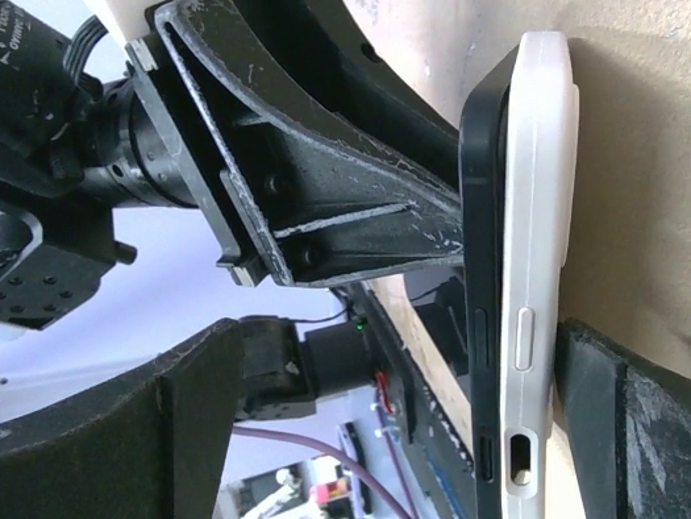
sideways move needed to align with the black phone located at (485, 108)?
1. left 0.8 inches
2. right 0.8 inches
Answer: 2. right 0.8 inches
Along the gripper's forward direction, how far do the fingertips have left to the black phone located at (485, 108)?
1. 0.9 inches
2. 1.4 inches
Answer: 1. 0.9 inches
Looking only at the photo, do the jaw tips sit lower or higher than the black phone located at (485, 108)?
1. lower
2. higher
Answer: 1. lower
